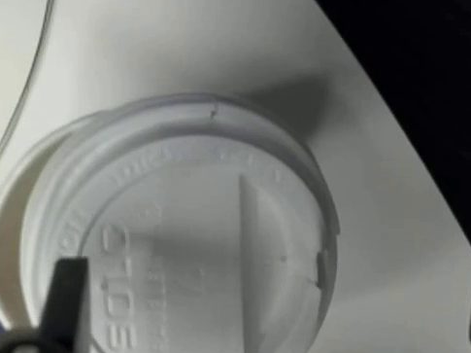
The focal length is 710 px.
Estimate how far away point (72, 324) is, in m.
0.128
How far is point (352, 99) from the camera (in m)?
0.296
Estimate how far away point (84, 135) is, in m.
0.185
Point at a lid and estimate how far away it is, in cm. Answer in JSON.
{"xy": [181, 194], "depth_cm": 18.1}
